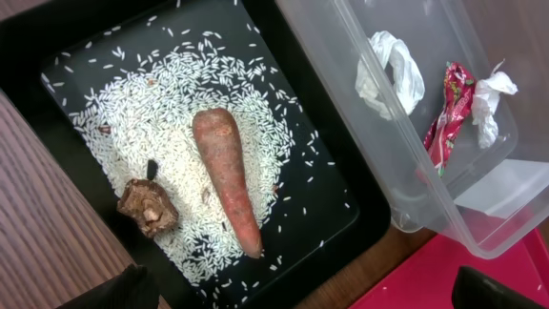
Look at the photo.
axial distance tip to the carrot at (214, 125) ... 14.9 centimeters.
side offset the carrot at (214, 125) ... Left: 6.6 centimeters.
